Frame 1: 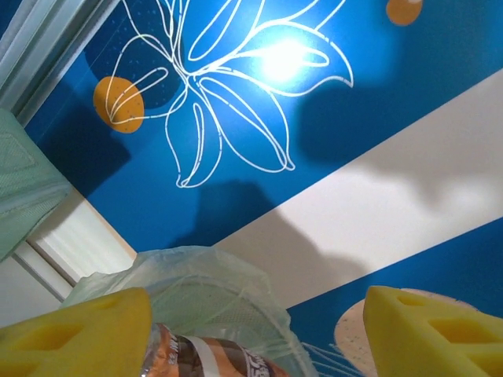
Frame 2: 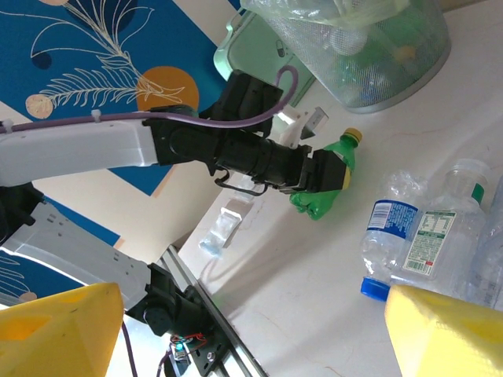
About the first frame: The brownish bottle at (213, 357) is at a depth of 17 centimetres.
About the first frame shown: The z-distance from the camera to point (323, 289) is 36 centimetres.
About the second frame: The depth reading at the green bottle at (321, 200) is 48 centimetres.
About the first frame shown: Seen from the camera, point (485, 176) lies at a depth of 27 centimetres.
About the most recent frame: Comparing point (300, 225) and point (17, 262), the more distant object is point (17, 262).
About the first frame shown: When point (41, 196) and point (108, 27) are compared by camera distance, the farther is point (108, 27).
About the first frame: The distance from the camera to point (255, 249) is 36 centimetres.
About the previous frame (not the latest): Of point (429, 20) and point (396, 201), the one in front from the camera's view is point (429, 20).
